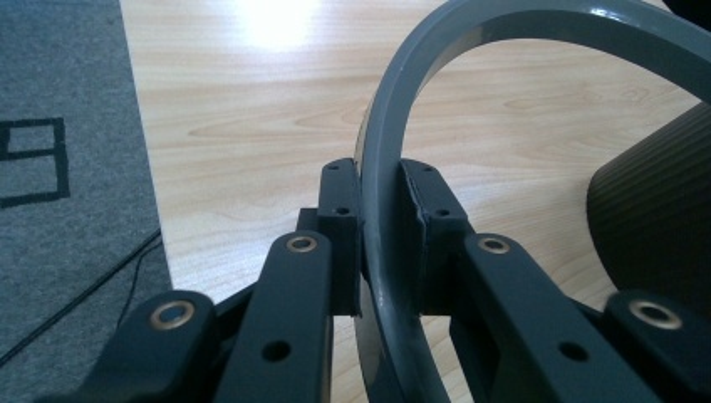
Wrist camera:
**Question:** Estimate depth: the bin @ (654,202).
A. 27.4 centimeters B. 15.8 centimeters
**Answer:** A. 27.4 centimeters

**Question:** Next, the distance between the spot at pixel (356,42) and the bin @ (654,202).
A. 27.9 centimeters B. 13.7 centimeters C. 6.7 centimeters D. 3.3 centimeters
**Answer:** A. 27.9 centimeters

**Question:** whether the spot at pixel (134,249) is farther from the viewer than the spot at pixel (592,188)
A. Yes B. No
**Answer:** A. Yes

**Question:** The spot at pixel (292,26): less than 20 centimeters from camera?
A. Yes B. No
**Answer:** B. No

